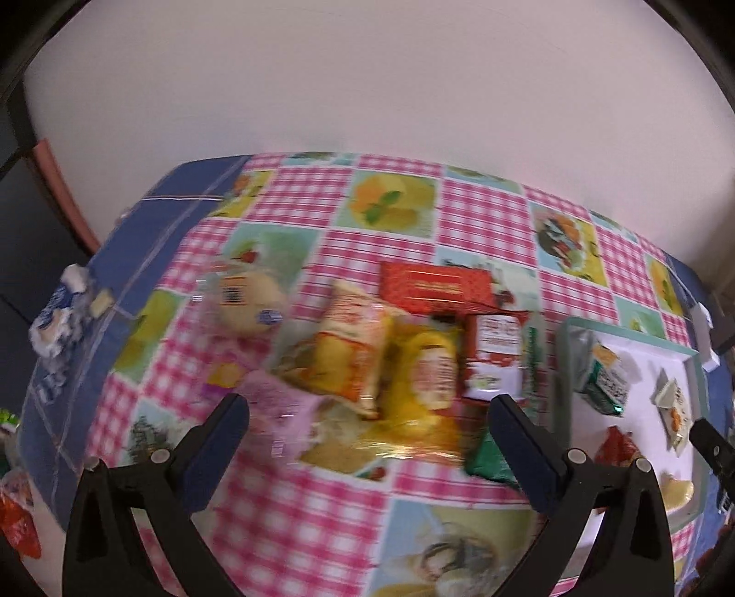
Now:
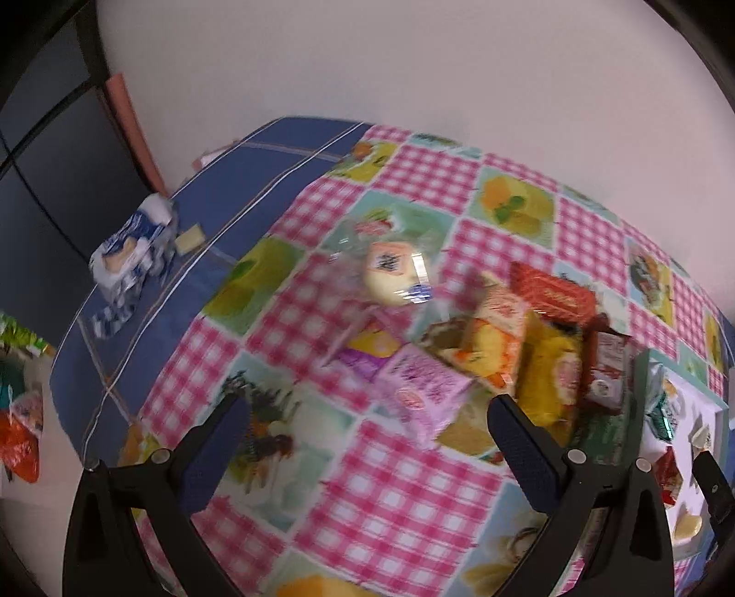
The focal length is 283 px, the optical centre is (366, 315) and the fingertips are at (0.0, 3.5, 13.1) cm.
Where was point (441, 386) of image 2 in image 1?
[285, 409]
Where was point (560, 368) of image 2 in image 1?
[418, 369]
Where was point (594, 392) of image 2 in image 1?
[476, 388]
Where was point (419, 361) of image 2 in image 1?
[261, 387]
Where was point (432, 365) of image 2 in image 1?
[274, 389]
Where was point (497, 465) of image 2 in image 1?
[379, 481]
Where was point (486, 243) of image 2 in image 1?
[353, 249]
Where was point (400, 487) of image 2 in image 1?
[280, 510]
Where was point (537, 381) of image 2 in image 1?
[397, 388]
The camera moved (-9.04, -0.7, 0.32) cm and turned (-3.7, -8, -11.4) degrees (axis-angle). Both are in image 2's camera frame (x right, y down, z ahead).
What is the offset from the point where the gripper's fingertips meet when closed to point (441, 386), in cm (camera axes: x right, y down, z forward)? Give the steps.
Match in image 1: (285, 409)
Lens distortion: too large to triangulate
Estimated depth: about 18.2 cm
Right of the camera: about 5.1 cm
Down from the camera: about 4.8 cm
From the fingertips = (right, down, depth) - fingertips = (5.1, 4.8, 18.2) - (0.0, 3.5, 13.1) = (5.1, 1.3, 5.1) cm
Would the fingertips close on that exact spot? no
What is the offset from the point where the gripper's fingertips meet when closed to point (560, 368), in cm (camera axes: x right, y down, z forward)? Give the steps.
Match in image 1: (418, 369)
Lens distortion: too large to triangulate
Estimated depth: about 16.9 cm
Right of the camera: about 14.2 cm
Down from the camera: about 3.9 cm
From the fingertips = (right, down, depth) - fingertips = (14.2, 3.9, 16.9) - (0.0, 3.5, 13.1) = (14.2, 0.4, 3.8) cm
Would the fingertips close on that exact spot? no
